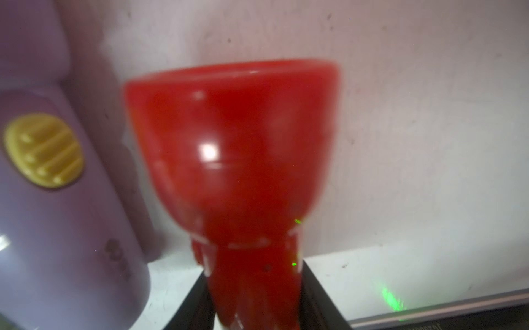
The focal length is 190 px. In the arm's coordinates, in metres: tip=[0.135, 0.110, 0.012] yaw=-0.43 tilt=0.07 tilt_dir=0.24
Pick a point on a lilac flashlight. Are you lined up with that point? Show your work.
Lilac flashlight: at (57, 200)
Where the gripper would land: (257, 259)
Error right in the picture ≈ -0.052 m
Error up in the picture ≈ 0.058 m
Picture right, in the arm's axes = (cos(yaw), sin(yaw)) = (cos(-0.43), sin(-0.43)) = (0.909, -0.417)
Picture up, in the arm's axes = (-sin(yaw), cos(yaw)) = (0.417, 0.909)
Move = error right × picture right + error up × picture up = -0.052 × (0.909, -0.417) + 0.058 × (0.417, 0.909) = (-0.023, 0.074) m
New position = tip + move = (0.135, 0.110) + (-0.023, 0.074) = (0.112, 0.184) m
Length of the move = √((-0.023)² + 0.074²) = 0.077 m
Lined up (within 0.02 m)? 0.077 ≥ 0.02, so no
